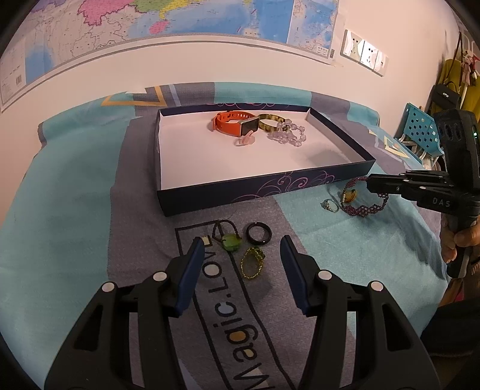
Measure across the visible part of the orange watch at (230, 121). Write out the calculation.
Actual span ≈ 7.0 cm
Edges: (213, 118), (258, 127)
Apparent span = √((258 − 213)² + (127 − 118)²) = 46 px
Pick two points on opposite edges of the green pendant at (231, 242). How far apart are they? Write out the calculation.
Actual span ≈ 1.5 cm
Edges: (222, 242), (241, 242)
Apparent span = 241 − 222 = 19 px
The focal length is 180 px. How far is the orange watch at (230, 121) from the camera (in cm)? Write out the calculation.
Depth = focal length × actual span / apparent span = 180 × 7.0 / 46 = 27.4 cm
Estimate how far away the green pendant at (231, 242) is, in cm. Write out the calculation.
Depth = focal length × actual span / apparent span = 180 × 1.5 / 19 = 14.2 cm
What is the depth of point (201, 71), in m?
0.314
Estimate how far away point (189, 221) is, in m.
0.156
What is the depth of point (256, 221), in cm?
16.7
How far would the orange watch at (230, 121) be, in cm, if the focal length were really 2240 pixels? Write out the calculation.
Depth = focal length × actual span / apparent span = 2240 × 7.0 / 46 = 340.9 cm
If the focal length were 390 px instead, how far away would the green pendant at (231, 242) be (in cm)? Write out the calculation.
Depth = focal length × actual span / apparent span = 390 × 1.5 / 19 = 30.8 cm
